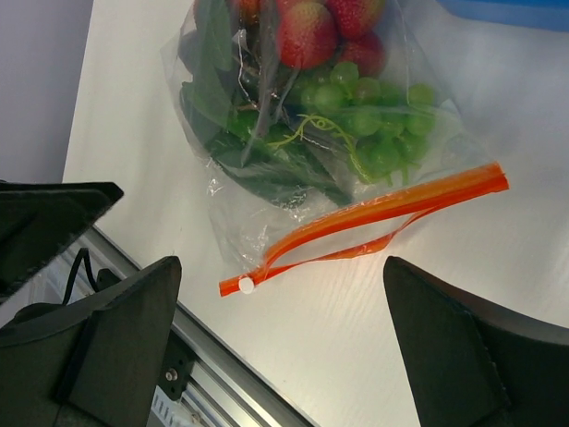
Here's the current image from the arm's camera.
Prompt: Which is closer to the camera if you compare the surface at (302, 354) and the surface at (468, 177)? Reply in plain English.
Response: Measured from the camera, the closer of the surface at (302, 354) and the surface at (468, 177) is the surface at (468, 177).

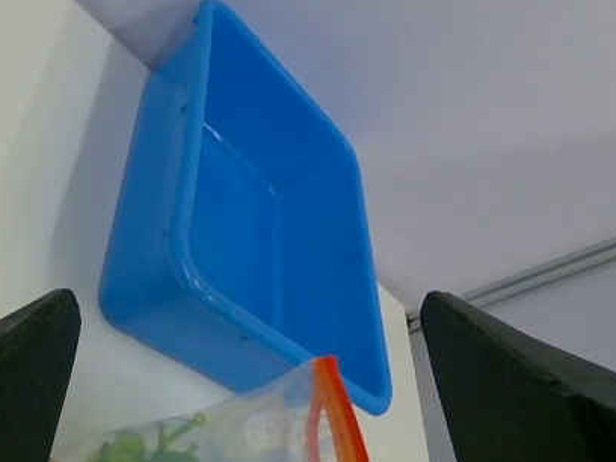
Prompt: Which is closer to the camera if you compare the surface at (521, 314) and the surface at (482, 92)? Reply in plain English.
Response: Measured from the camera, the closer of the surface at (521, 314) and the surface at (482, 92) is the surface at (482, 92).

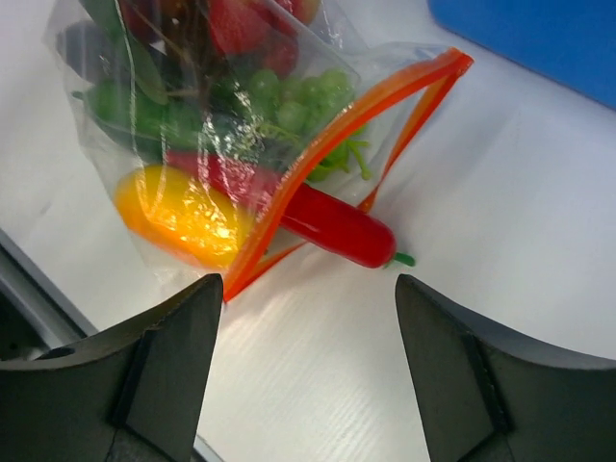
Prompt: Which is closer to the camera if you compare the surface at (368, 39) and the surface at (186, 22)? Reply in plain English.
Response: Measured from the camera, the closer of the surface at (368, 39) and the surface at (186, 22) is the surface at (186, 22).

